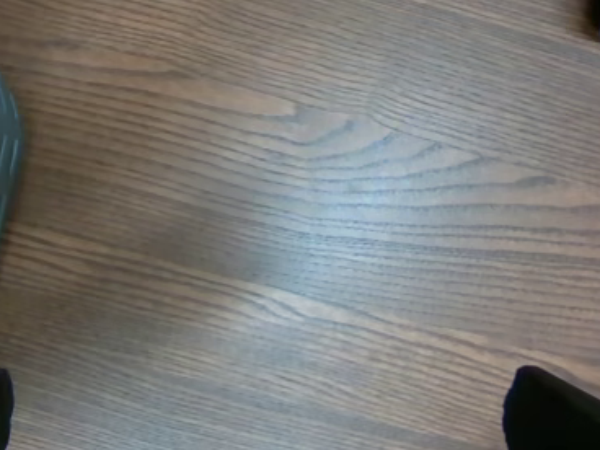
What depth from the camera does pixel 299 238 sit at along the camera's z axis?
355 mm

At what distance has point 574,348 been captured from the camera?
1.271ft

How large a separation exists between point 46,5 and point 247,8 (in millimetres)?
131

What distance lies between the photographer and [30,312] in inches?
13.09

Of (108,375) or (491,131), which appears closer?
(108,375)

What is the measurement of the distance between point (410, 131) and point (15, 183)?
0.262 m

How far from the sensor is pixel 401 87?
0.361 m

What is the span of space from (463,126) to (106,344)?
0.919 feet

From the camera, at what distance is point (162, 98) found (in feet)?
1.108

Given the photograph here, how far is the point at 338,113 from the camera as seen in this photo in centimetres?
35.5

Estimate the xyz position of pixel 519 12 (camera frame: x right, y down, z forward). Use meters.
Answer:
(0.150, -0.147, 0.370)

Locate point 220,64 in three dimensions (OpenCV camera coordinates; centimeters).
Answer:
(-5.3, -10.6, 34.2)

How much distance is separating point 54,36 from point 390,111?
8.94 inches

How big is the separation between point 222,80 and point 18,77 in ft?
0.433

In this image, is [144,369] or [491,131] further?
[491,131]

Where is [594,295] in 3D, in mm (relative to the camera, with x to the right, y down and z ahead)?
(204, 49, 388)

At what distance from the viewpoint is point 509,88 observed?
37.2 centimetres

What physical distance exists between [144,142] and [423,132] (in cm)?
18.7

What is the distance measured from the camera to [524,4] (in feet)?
1.216

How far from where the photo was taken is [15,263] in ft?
1.081

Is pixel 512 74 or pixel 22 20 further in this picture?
pixel 512 74
